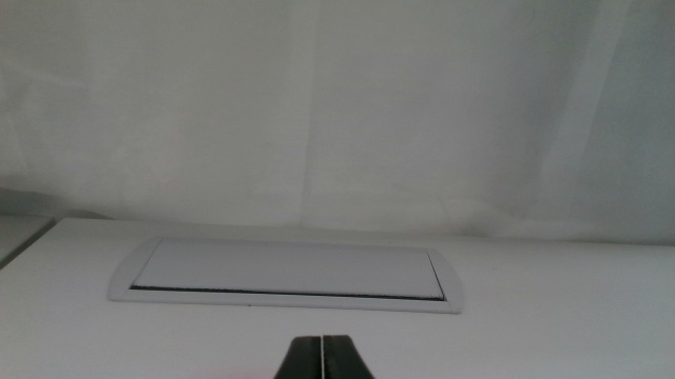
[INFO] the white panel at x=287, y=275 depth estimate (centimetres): 47.9
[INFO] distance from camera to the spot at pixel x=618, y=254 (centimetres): 56.4
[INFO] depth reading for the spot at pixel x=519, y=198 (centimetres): 58.0
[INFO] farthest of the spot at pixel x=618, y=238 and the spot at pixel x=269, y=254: spot at pixel x=618, y=238
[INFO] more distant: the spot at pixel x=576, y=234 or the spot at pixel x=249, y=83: spot at pixel x=576, y=234
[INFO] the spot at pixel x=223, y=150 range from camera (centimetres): 53.7
